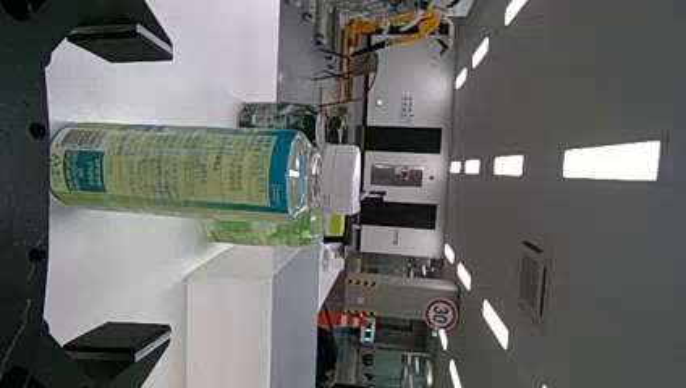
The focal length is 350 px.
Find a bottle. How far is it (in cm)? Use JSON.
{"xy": [207, 173], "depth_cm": 18.4}
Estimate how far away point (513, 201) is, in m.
4.976
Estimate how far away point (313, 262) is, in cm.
62.4
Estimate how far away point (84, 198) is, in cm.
20.4
